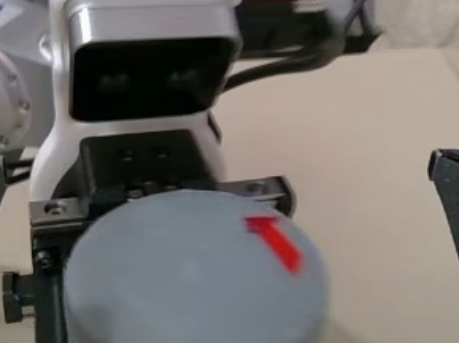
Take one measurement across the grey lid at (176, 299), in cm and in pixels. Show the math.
Real size ≈ 4.2 cm
Edges: (65, 299), (326, 299)
Size in pixels = 326 - 65 = 261 px
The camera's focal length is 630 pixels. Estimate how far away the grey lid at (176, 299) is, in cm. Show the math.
Distance = focal length * real size / size in pixels = 630 * 4.2 / 261 = 10.1 cm
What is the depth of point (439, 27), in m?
1.016
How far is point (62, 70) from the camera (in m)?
0.165
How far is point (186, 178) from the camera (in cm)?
17.7
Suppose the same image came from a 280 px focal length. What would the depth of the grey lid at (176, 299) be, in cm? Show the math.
Distance = focal length * real size / size in pixels = 280 * 4.2 / 261 = 4.5 cm
